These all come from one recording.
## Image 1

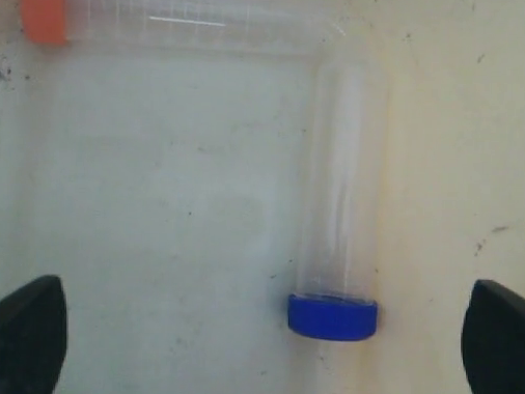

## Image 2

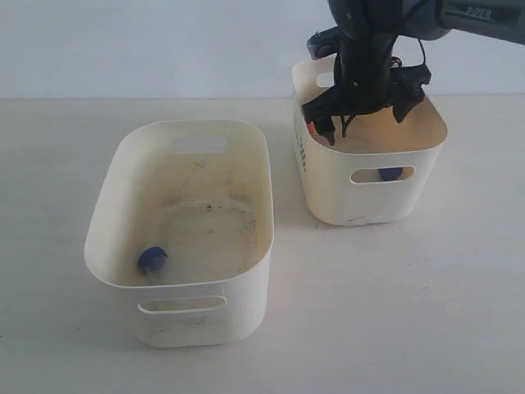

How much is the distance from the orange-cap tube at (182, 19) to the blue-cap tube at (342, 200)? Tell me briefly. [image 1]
Estimated: 95 mm.
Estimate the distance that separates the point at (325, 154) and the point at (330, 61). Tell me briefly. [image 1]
Straight line: 38 mm.
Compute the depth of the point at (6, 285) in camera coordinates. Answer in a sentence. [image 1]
It's 184 mm away.
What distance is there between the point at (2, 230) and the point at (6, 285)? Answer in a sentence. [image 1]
My estimate is 19 mm.
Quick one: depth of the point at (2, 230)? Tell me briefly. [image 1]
Maybe 182 mm.
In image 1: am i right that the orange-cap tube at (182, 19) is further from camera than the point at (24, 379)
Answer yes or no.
yes
